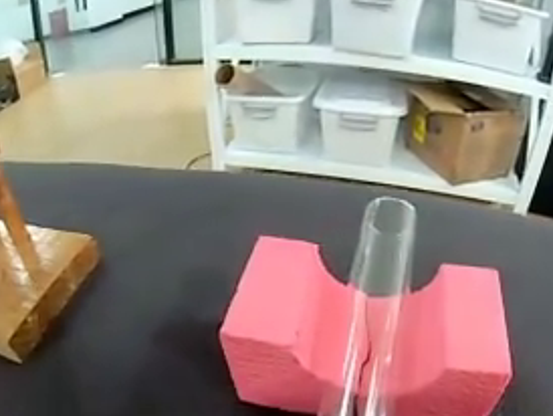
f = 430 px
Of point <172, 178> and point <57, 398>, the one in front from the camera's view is point <57, 398>.
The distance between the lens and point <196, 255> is 19.7 centimeters.
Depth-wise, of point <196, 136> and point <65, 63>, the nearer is point <196, 136>.
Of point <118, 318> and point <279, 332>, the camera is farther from point <118, 318>.
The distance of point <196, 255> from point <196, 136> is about 207.0 centimeters.
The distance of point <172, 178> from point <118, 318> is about 11.2 centimeters.
